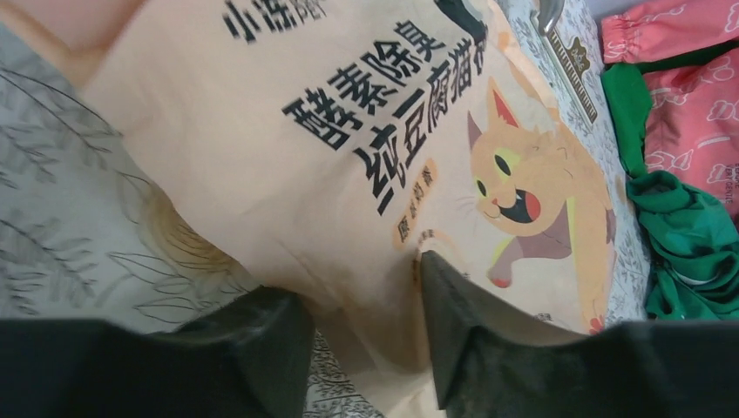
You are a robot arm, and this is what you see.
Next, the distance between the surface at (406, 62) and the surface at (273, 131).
7.2 centimeters
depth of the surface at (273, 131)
11.5 centimeters
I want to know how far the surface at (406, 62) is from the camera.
15.7 centimeters
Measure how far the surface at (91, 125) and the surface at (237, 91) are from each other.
4.6 centimeters
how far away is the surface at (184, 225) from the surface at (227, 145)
3.6 centimeters
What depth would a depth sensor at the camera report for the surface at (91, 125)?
11.2 centimeters
